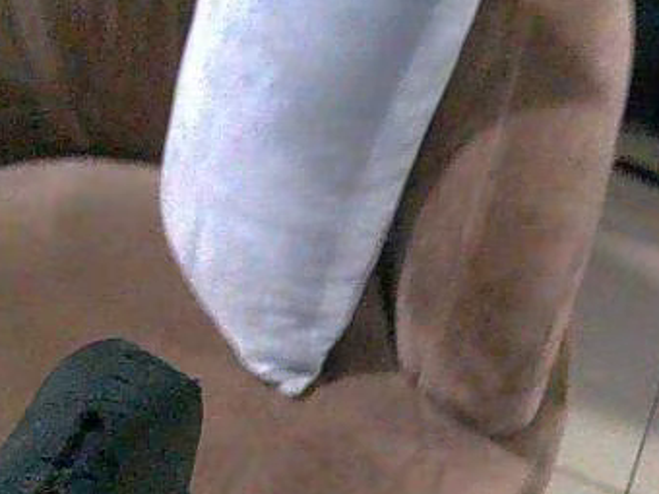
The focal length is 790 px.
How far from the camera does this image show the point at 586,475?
997mm

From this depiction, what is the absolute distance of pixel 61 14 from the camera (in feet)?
2.769

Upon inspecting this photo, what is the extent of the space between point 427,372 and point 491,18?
257 millimetres

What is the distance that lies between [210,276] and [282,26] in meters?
0.196

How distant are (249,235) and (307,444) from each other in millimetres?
158

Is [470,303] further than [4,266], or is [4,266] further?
[4,266]

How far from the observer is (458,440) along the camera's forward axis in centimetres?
59.1

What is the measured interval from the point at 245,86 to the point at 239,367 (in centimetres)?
21.9

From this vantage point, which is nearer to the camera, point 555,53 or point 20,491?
point 20,491

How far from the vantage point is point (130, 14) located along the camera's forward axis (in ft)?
2.707

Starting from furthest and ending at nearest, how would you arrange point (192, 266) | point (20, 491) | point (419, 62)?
1. point (192, 266)
2. point (419, 62)
3. point (20, 491)

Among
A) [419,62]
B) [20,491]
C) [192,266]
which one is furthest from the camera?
[192,266]

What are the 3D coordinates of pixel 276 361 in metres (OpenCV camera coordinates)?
(-0.039, 0.088, 0.599)

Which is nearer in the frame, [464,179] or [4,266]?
[464,179]

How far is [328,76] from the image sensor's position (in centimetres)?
49.7

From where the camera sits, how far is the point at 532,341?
51.2cm

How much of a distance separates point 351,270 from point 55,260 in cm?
30.3

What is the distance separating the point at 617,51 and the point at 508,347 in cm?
21.2

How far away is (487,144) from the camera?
517mm

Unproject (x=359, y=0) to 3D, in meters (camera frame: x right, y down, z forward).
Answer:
(0.019, -0.141, 0.470)

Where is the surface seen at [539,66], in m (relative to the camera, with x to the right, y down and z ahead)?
(0.139, -0.118, 0.521)

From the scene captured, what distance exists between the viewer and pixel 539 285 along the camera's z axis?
0.496m

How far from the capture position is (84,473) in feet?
0.230
